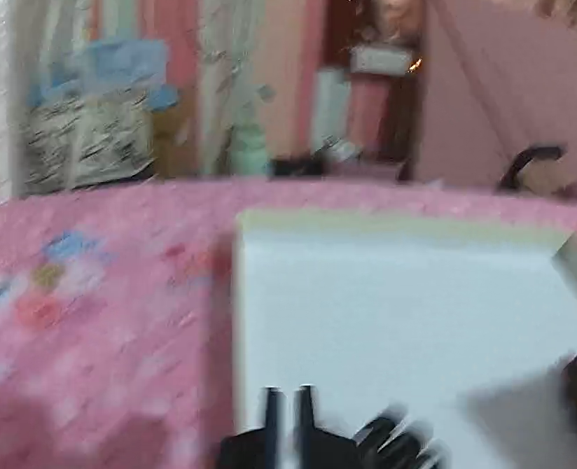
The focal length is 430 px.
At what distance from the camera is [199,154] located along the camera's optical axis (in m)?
1.109

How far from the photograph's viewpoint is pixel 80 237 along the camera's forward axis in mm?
328

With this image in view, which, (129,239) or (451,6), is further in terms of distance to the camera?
(451,6)

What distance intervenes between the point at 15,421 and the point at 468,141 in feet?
3.600

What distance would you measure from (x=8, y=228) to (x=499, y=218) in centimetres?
50.0

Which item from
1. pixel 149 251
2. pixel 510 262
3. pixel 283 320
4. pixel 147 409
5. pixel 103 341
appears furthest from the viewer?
pixel 510 262

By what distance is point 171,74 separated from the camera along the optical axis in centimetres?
99.2

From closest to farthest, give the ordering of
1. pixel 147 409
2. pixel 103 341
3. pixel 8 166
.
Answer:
pixel 147 409
pixel 103 341
pixel 8 166

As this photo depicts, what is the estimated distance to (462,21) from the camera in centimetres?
92.0

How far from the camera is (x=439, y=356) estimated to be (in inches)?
10.57

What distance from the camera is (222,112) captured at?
1.060 meters

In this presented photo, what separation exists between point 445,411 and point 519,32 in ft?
3.627

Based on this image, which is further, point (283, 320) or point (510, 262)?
point (510, 262)

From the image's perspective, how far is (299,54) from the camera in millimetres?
1011

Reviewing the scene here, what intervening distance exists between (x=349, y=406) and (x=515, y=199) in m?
0.384

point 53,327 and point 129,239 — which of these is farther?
point 129,239

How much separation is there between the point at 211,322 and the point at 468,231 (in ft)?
0.773

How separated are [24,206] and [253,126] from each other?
747 millimetres

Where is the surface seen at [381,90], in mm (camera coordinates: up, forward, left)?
(385, 1088, -241)

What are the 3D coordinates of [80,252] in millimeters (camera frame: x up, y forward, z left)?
(-10, 317, 165)

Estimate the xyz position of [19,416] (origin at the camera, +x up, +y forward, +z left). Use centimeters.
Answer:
(-9.7, 19.4, 15.3)

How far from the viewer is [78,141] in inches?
23.59

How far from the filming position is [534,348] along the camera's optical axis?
0.279 meters
